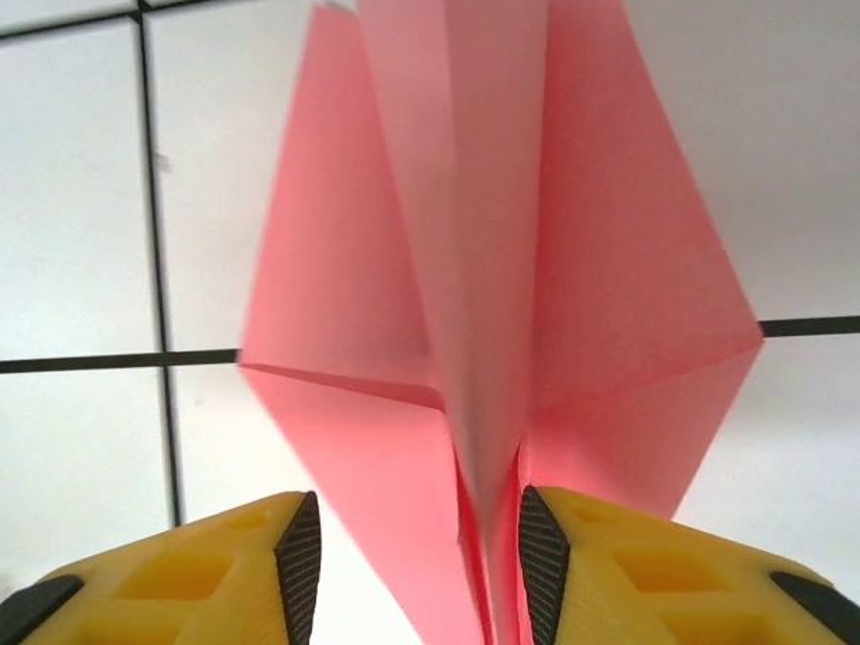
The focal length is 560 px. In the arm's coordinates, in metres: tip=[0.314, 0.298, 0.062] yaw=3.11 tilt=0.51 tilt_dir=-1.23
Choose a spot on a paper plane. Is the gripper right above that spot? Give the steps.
Paper plane: pixel (493, 292)
Where the gripper would land: (458, 449)
Error right in the picture ≈ 0.010 m
Error up in the picture ≈ 0.039 m
Picture right, in the arm's axes = (cos(yaw), sin(yaw)) = (cos(3.11), sin(3.11)) = (-1.000, 0.032)
Picture up, in the arm's axes = (-sin(yaw), cos(yaw)) = (-0.032, -1.000)
Move = error right × picture right + error up × picture up = 0.010 × (-1.000, 0.032) + 0.039 × (-0.032, -1.000) = (-0.011, -0.039) m
Target = tip + move = (0.314, 0.298) + (-0.011, -0.039) = (0.303, 0.259) m
Length of the move = √((-0.011)² + (-0.039)²) = 0.041 m
Lined up (within 0.02 m)? 0.041 ≥ 0.02, so no
